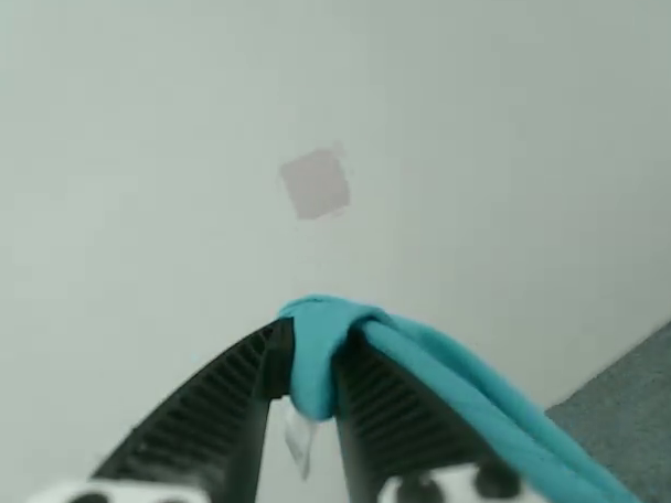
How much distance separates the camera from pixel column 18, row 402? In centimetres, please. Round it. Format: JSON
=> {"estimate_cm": 46}
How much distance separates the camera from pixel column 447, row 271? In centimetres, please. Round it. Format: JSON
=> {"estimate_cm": 47}
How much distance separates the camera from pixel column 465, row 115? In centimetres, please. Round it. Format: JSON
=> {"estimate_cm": 44}
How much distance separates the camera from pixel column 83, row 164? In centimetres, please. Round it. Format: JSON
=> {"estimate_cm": 43}
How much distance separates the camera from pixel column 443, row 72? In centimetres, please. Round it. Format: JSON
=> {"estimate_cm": 43}
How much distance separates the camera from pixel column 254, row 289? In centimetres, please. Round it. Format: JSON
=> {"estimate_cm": 46}
